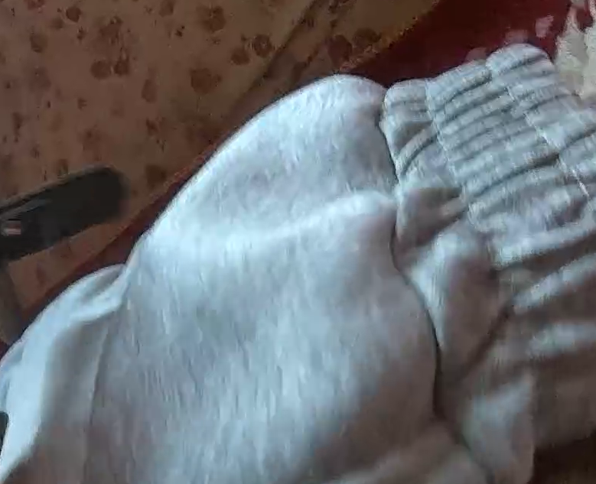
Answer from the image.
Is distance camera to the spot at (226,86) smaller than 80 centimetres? Yes.
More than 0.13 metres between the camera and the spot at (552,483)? No.
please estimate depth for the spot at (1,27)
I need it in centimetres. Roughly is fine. Around 46 centimetres.
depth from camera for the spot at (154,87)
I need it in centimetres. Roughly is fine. Around 43 centimetres.
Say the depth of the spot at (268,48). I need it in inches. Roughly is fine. Around 15 inches.
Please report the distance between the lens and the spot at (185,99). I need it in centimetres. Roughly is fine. Around 42 centimetres.
